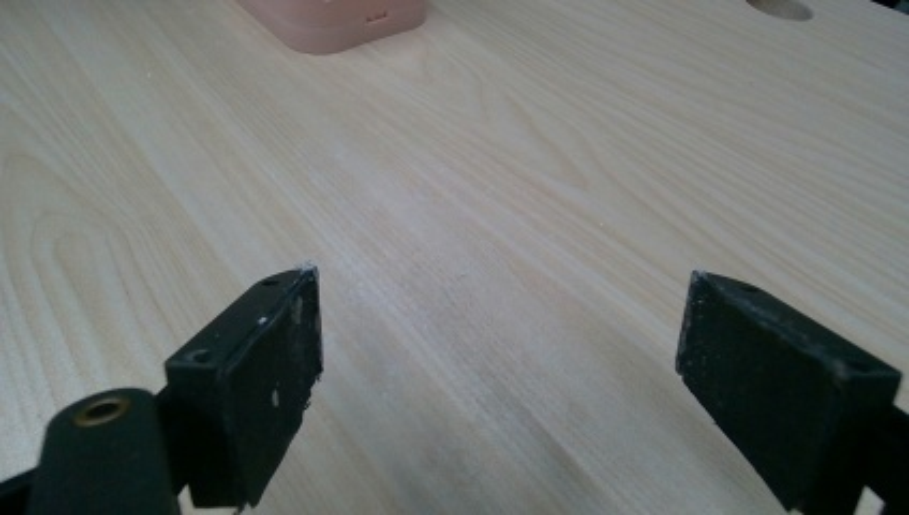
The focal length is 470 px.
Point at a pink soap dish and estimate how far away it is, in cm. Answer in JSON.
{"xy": [320, 26], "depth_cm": 22.2}
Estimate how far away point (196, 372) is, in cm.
6.2
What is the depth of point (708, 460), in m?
0.127
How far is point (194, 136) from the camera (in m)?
0.187
